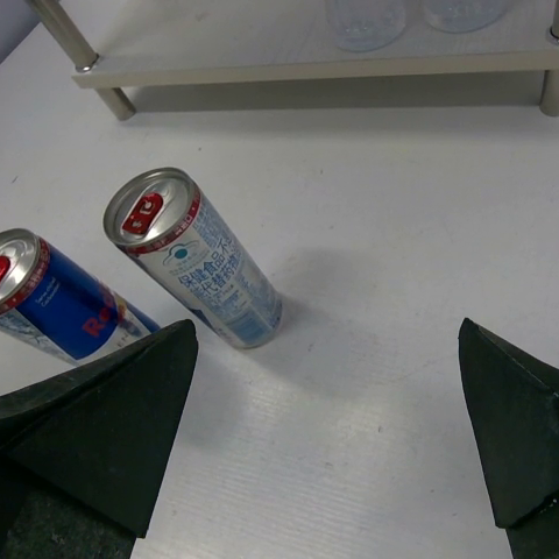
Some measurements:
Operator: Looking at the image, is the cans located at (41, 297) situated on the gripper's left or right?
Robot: left
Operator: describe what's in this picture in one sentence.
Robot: two drink cans stand on a white surface between dark gripper fingers, with a low shelf holding clear containers behind them.
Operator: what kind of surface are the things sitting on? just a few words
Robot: a white, slightly scuffed tabletop
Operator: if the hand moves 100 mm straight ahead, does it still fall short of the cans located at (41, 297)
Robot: no
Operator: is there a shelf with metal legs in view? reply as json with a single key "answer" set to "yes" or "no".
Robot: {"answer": "yes"}
